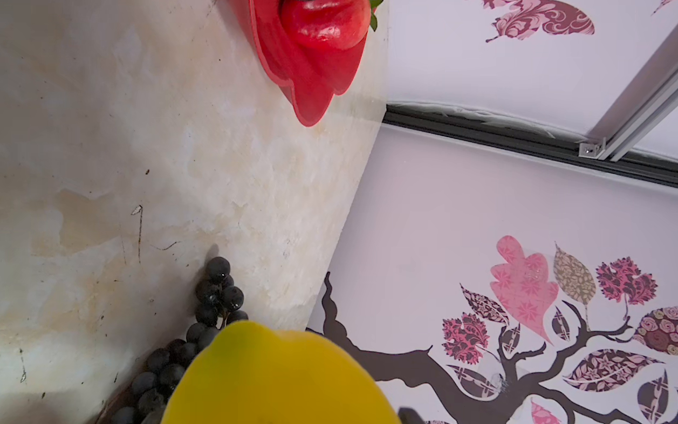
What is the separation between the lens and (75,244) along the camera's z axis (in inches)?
6.03

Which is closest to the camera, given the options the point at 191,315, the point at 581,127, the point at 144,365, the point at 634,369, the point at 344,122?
the point at 144,365

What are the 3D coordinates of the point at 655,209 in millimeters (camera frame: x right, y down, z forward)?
(551, -1, 756)

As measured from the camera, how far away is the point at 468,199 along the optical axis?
31.53 inches

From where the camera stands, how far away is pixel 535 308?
28.34 inches

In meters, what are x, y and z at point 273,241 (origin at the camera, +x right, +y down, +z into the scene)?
(-0.076, 0.032, 0.404)

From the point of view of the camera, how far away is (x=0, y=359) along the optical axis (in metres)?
0.130

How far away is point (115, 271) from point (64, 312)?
0.106 ft

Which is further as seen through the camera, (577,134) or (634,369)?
(577,134)

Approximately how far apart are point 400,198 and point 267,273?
18.30 inches

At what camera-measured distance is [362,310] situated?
2.449 ft

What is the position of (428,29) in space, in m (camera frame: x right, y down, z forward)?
(0.148, -0.298, 0.690)

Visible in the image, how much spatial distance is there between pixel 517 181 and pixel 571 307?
238 mm

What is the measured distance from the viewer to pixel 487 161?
82.3cm

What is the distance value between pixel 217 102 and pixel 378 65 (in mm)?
469

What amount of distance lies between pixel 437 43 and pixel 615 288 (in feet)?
1.671

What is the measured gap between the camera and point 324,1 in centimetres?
27.0

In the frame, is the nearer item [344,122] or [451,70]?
[344,122]

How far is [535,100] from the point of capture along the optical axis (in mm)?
776

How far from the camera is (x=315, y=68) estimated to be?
0.296 m

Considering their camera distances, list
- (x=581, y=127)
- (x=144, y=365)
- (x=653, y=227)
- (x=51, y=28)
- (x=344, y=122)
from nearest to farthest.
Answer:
1. (x=51, y=28)
2. (x=144, y=365)
3. (x=344, y=122)
4. (x=653, y=227)
5. (x=581, y=127)

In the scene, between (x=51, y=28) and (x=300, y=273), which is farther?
(x=300, y=273)

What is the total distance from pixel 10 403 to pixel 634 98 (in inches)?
35.14
